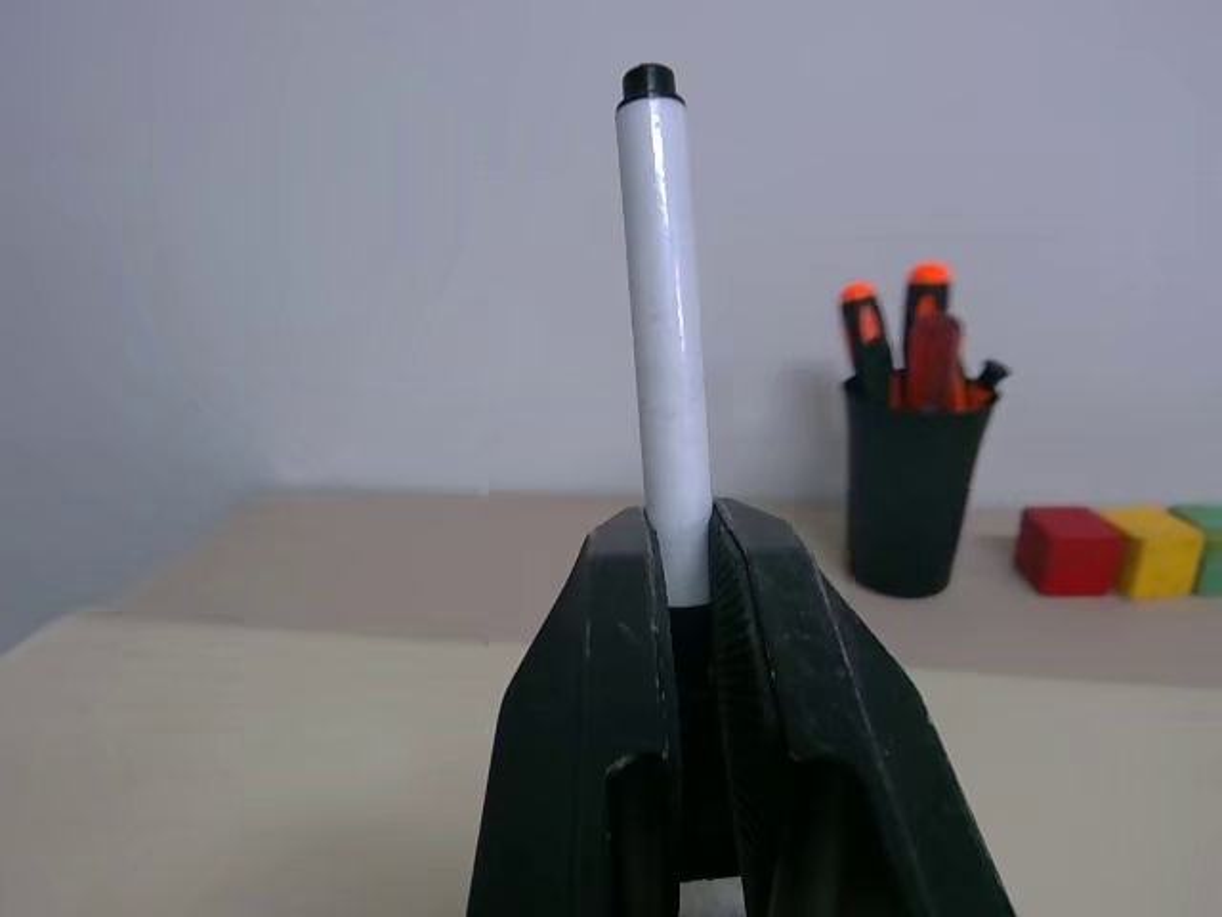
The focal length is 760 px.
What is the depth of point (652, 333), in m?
0.095
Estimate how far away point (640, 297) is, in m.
0.096
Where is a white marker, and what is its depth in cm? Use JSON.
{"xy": [661, 325], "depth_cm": 9.4}
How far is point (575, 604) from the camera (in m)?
0.074
